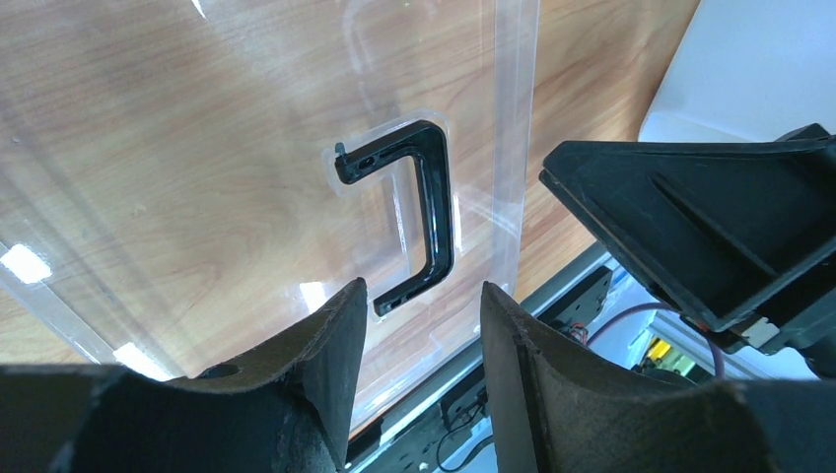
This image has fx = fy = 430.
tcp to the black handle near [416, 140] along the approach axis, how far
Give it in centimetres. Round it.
about 3 cm
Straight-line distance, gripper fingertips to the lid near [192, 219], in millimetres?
about 77 mm
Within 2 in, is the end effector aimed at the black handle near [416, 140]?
yes
